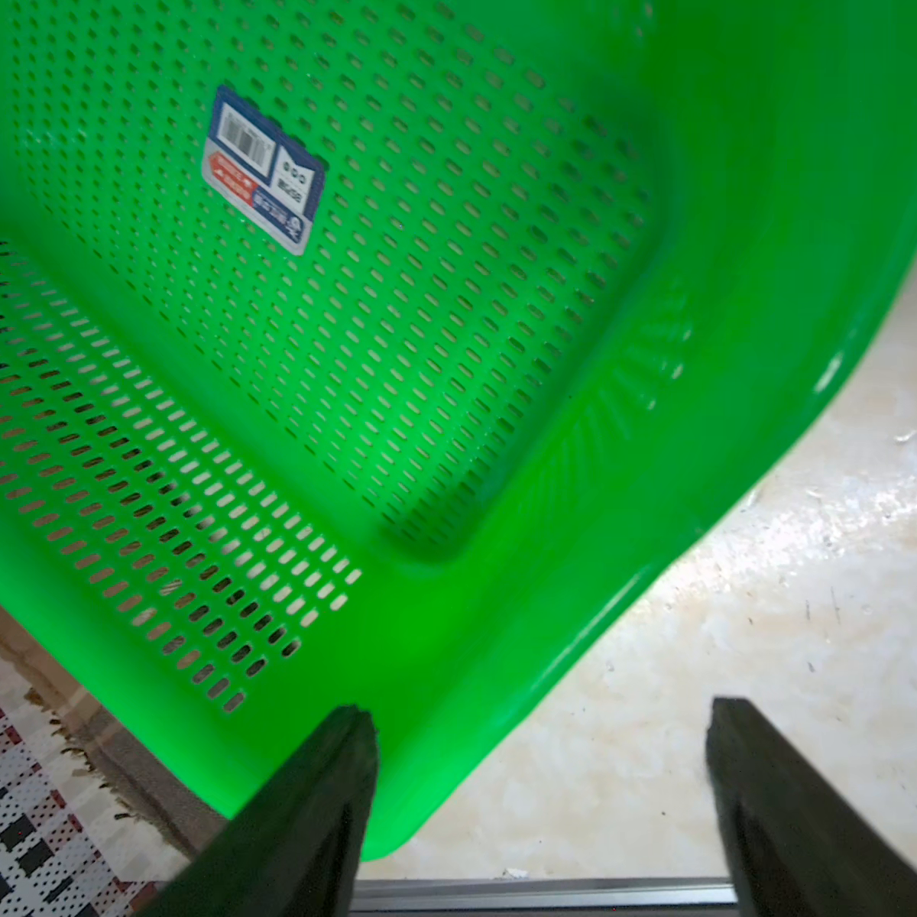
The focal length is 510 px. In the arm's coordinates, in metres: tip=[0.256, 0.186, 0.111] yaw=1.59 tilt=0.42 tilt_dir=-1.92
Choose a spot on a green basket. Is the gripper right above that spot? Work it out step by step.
Green basket: pixel (344, 472)
Going straight down, the gripper lands at: (542, 722)
Offset right in the image ≈ -0.125 m
Offset up in the image ≈ 0.003 m
Image right, in the arm's axes = (cos(yaw), sin(yaw)) = (cos(1.59), sin(1.59)) = (-0.019, 1.000)
Image up, in the arm's axes = (-sin(yaw), cos(yaw)) = (-1.000, -0.019)
Move = offset right × image right + offset up × image up = -0.125 × (-0.019, 1.000) + 0.003 × (-1.000, -0.019) = (-0.001, -0.125) m
Target = tip + move = (0.256, 0.186) + (-0.001, -0.125) = (0.255, 0.061) m
Distance to move = √((-0.001)² + (-0.125)²) = 0.125 m
Lined up (within 0.02 m)? 0.125 ≥ 0.02, so no
